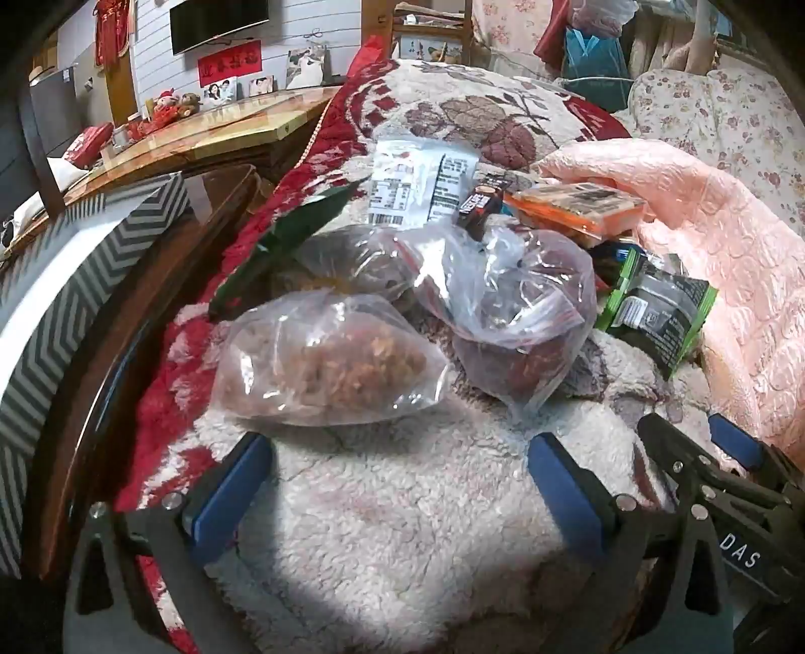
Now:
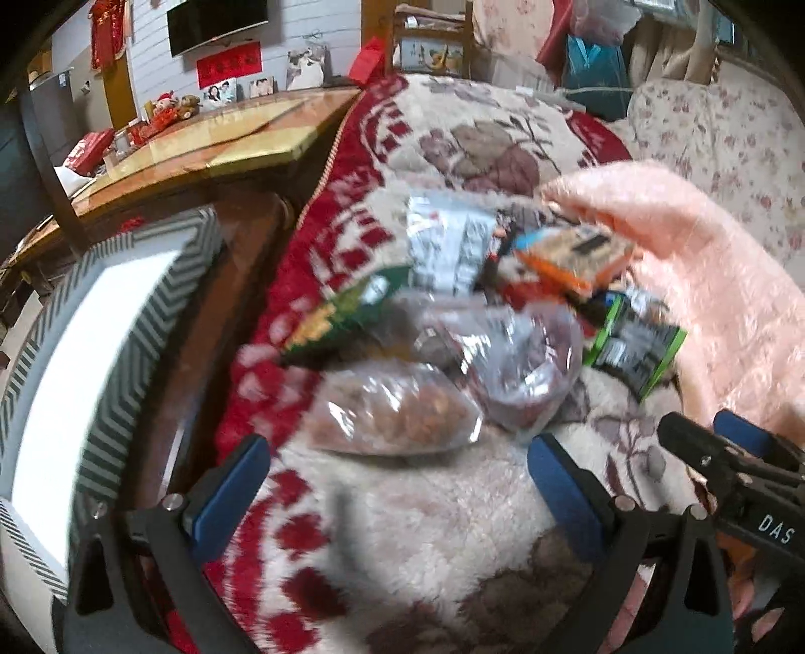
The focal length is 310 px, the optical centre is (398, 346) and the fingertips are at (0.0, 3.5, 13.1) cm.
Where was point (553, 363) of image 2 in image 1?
[559, 291]
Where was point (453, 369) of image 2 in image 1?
[416, 313]
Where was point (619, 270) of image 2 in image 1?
[629, 226]
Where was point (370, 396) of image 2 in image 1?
[279, 333]
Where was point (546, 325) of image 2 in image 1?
[545, 248]
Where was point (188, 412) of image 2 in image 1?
[112, 376]
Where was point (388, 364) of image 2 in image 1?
[313, 295]
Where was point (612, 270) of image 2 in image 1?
[622, 220]
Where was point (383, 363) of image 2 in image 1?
[307, 294]
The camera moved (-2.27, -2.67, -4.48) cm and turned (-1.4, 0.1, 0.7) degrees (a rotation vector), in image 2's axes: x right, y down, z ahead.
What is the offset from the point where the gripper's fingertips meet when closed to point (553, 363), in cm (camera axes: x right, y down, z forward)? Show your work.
In image 1: (559, 291)
Lens distortion: large, but it has little effect on this depth
Corrected for the turn = (559, 291) rotated by (1.4, -0.1, -0.7) degrees = (558, 281)
Parallax in y = 281 - 363 = -82 px
Pixels from centre = 281 - 346 = -65 px
Depth = (focal length * move down - pixels from centre * move ahead) / parallax = (310 * (-2.67) - (-65) * (-4.48)) / (-82) = (-827.7 - 291.2) / (-82) = -1118.9 / (-82) = 13.6 cm
Right of the camera: about 7.4 cm
Down from the camera: about 0.8 cm
From the fingertips = (right, down, depth) - fingertips = (7.4, 0.8, 13.6) - (0.0, 3.5, 13.1) = (7.4, -2.7, 0.5) cm
If I closed now, would that point be between the fingertips? no
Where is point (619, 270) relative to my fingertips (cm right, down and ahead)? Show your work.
In image 1: (629, 226)
Lens distortion: too large to triangulate
Depth: about 19.5 cm
Right of the camera: about 17.6 cm
Down from the camera: about -6.0 cm
From the fingertips = (right, down, depth) - fingertips = (17.6, -6.0, 19.5) - (0.0, 3.5, 13.1) = (17.6, -9.5, 6.4) cm
If I closed now, would that point be between the fingertips? no
